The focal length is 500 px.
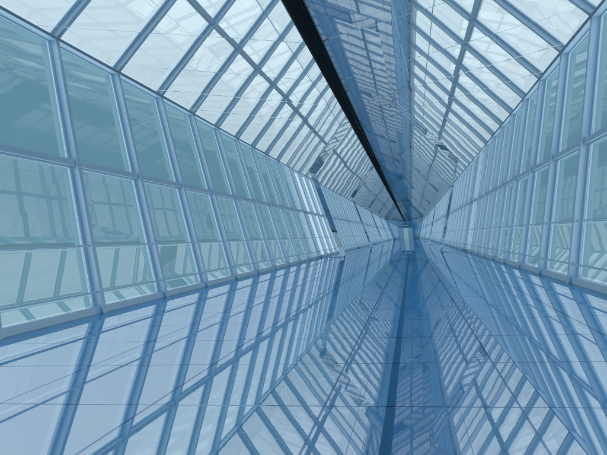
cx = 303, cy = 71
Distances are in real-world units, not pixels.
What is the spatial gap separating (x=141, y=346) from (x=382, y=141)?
460 inches

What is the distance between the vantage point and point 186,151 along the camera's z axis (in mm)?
35477

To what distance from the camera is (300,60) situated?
26.5 feet

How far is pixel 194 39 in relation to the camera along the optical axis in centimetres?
782

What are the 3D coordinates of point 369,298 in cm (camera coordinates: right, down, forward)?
(97, 334, 737)

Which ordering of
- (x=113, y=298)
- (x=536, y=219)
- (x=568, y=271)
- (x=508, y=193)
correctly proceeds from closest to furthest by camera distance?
1. (x=568, y=271)
2. (x=536, y=219)
3. (x=508, y=193)
4. (x=113, y=298)

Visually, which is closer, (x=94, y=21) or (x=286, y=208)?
(x=94, y=21)

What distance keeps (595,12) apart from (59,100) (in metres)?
9.46

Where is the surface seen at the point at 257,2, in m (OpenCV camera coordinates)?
(-0.56, -0.83, 6.10)

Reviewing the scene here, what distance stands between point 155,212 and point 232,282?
24.3 meters

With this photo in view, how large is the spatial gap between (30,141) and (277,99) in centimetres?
4089

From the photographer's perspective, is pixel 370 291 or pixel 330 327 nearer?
pixel 330 327

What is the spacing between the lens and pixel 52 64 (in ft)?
28.6

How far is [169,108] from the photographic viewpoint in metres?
39.4

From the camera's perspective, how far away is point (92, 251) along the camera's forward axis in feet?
24.8

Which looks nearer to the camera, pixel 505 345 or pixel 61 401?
pixel 61 401

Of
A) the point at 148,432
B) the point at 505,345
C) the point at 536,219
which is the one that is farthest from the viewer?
the point at 536,219

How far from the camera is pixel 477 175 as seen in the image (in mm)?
23732

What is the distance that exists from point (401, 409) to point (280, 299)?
558cm

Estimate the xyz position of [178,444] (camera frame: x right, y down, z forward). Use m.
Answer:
(-0.57, 1.71, 2.29)

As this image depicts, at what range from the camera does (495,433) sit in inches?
88.0

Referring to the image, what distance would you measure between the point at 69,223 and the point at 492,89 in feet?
121

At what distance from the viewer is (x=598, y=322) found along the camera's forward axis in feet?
15.2
